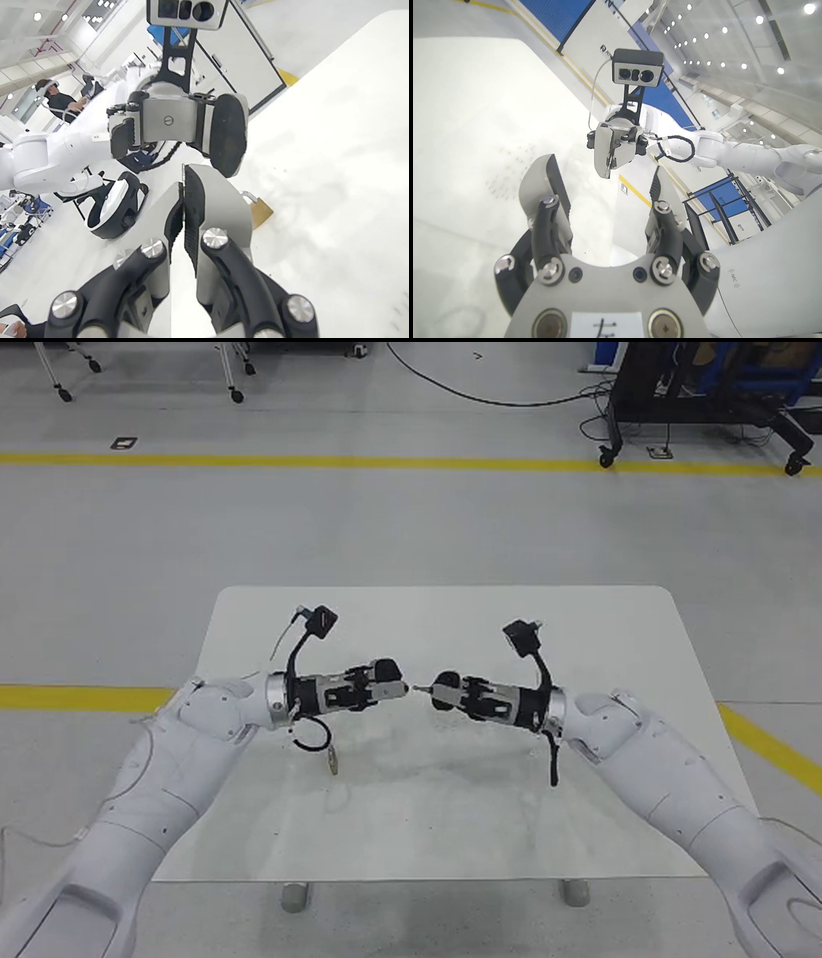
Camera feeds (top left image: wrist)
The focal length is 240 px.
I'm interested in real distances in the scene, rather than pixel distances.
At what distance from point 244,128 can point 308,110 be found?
0.315 m

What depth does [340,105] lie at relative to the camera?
406 millimetres

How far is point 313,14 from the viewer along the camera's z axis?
3000 millimetres

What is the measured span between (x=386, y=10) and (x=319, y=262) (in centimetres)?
248.1

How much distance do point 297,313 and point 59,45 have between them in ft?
24.385

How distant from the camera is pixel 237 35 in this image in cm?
182.5

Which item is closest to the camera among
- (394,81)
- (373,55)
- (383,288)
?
(383,288)

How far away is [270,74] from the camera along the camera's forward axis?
207.3 centimetres

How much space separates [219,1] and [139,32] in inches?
245.76

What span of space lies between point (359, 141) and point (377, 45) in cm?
22.2

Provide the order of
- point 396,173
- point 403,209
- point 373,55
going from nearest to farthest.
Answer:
point 403,209, point 396,173, point 373,55

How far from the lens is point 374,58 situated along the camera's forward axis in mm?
418

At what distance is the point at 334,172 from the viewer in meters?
0.329

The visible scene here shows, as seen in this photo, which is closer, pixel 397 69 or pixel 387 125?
pixel 387 125

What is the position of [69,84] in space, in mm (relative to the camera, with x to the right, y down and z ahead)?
(-3248, -2115, 5598)

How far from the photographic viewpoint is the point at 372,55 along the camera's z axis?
1.411 feet

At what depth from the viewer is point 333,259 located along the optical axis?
0.254m

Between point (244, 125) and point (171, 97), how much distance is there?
79 mm

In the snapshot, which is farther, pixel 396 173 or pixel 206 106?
pixel 396 173

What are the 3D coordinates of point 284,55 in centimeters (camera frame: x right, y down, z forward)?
(88.3, -125.7, 280.7)

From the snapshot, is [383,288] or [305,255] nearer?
[383,288]

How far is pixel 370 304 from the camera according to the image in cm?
20.6

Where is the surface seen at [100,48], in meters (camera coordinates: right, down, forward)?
(-2.401, -2.860, 5.474)
